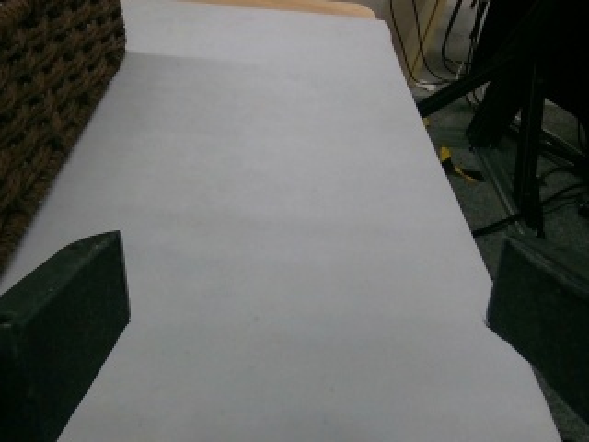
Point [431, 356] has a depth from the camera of 16.3 cm.
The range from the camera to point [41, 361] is 6.0 cm.
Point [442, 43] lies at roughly 160.3 cm from the camera.
